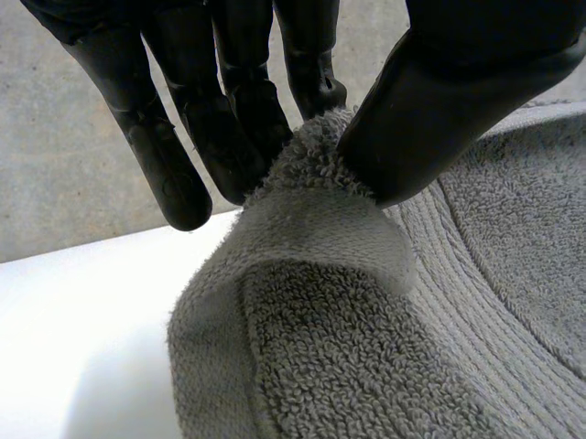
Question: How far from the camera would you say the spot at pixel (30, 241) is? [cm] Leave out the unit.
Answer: 45.2

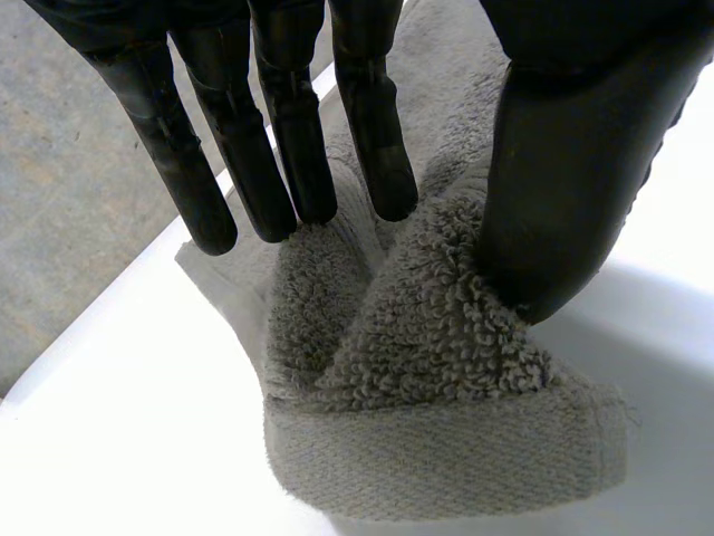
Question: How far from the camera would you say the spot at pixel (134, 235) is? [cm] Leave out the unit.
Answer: 59.5

